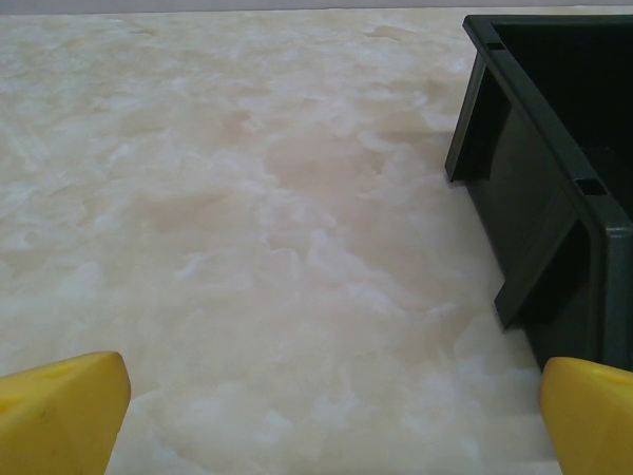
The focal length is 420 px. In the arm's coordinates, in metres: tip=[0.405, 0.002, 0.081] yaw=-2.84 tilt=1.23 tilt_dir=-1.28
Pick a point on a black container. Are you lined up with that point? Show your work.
Black container: at (561, 153)
Where the gripper would land if it went straight down: (326, 461)
Offset right in the picture ≈ 0.072 m
Offset up in the picture ≈ 0.068 m
Picture right, in the arm's axes = (cos(yaw), sin(yaw)) = (cos(-2.84), sin(-2.84)) = (-0.955, -0.297)
Picture up, in the arm's axes = (-sin(yaw), cos(yaw)) = (0.297, -0.955)
Move = offset right × picture right + offset up × picture up = 0.072 × (-0.955, -0.297) + 0.068 × (0.297, -0.955) = (-0.049, -0.086) m
Goal = tip + move = (0.405, 0.002) + (-0.049, -0.086) = (0.356, -0.084) m
Length of the move = √((-0.049)² + (-0.086)²) = 0.099 m
Lined up (within 0.02 m)? 0.099 ≥ 0.02, so no
